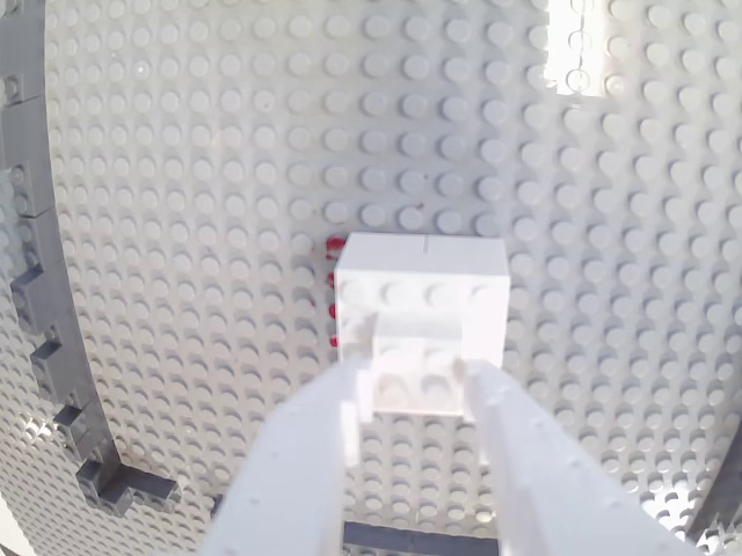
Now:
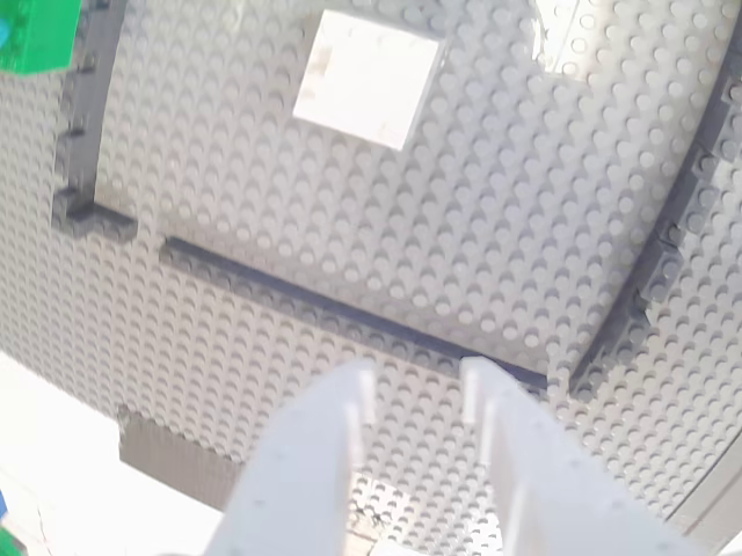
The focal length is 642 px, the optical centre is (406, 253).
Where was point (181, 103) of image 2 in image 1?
[172, 369]
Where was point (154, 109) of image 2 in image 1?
[145, 375]
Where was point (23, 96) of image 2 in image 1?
[4, 359]
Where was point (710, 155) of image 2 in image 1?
out of view
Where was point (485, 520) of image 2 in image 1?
out of view
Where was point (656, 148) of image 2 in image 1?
out of view
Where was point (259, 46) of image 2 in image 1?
[236, 294]
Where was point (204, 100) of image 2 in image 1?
[197, 361]
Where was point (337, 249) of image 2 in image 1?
[410, 492]
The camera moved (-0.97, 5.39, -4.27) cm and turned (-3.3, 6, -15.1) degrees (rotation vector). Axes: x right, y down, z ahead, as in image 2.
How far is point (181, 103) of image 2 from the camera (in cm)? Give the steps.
Match in image 1: (172, 369)
Lens distortion: too large to triangulate
Depth ≈ 19.9 cm
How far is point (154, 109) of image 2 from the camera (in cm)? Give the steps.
Match in image 1: (145, 375)
Lens distortion: too large to triangulate
Depth ≈ 20.3 cm
